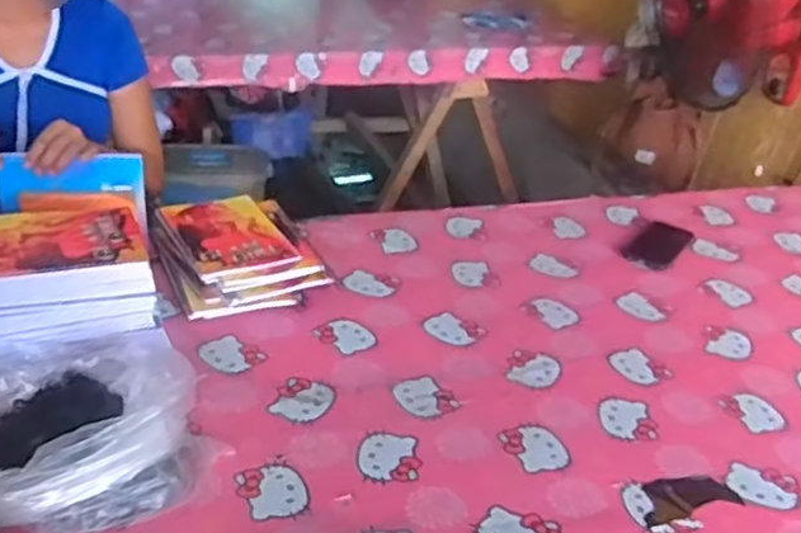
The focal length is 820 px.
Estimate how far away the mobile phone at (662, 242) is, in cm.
140.2
